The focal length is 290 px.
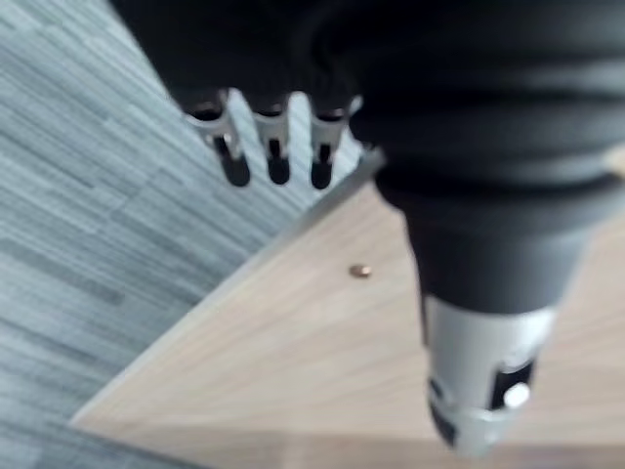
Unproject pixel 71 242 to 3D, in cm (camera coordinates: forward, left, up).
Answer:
(59.5, 50.1, -0.6)

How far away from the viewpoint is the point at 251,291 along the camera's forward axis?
205 mm

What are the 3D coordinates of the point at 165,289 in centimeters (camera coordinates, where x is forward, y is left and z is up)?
(67.2, 35.3, -11.2)

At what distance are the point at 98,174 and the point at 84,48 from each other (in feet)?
1.505

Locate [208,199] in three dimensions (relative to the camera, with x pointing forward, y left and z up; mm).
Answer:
(889, 337, 122)

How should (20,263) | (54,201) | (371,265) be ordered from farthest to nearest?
(54,201)
(20,263)
(371,265)

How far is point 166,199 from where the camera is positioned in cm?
79.2

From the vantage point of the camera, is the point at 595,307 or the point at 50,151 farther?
the point at 50,151

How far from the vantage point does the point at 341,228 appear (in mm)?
150

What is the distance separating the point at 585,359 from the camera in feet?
0.531

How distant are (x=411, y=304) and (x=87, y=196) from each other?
2.512 feet

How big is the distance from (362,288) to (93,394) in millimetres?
580

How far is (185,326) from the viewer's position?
0.268 meters

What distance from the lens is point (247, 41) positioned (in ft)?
0.159

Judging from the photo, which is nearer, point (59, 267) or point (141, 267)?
point (59, 267)

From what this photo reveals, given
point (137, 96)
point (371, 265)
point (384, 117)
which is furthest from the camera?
point (137, 96)

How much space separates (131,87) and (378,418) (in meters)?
1.092

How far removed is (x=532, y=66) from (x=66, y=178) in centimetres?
85.6

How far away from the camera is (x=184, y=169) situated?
885mm

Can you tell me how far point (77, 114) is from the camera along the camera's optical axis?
0.740 m

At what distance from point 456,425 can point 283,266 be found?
12.8 centimetres

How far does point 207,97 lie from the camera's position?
0.079 meters

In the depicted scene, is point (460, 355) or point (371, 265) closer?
point (460, 355)
